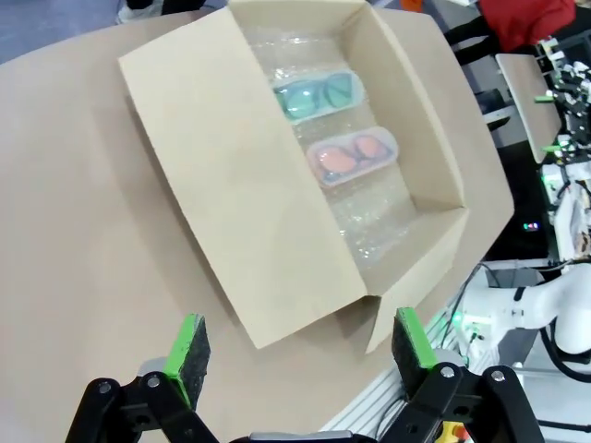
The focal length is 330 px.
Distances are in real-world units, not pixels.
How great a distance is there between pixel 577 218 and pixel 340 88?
7.892ft

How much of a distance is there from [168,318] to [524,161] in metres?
2.12

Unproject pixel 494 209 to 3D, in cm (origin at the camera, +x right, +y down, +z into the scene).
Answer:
(49.8, -7.5, 76.3)

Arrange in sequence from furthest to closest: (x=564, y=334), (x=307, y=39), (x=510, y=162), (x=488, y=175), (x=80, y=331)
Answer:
(x=510, y=162)
(x=488, y=175)
(x=564, y=334)
(x=307, y=39)
(x=80, y=331)

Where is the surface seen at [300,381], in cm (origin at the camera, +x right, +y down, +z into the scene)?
(-0.2, 18.8, 40.8)

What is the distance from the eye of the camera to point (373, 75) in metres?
0.49

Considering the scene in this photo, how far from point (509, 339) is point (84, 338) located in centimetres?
304.7

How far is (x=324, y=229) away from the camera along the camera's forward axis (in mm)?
331

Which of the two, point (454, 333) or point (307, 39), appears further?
point (454, 333)

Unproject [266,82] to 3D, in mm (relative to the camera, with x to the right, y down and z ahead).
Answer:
(-36, -156, 308)

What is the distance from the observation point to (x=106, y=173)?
0.31 metres

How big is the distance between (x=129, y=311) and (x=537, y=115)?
2.17 metres

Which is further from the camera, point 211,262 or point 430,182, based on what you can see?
point 430,182

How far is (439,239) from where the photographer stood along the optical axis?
421 mm

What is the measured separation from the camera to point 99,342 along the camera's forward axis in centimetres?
28.6

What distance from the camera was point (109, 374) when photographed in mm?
287

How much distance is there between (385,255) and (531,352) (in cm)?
339.8

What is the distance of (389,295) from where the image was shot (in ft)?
1.18

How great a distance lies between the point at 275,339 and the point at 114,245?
195 mm

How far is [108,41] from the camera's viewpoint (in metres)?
0.31

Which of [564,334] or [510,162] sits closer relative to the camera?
[564,334]

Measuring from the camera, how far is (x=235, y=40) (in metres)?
0.30

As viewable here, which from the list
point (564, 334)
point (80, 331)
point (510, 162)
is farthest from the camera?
point (510, 162)
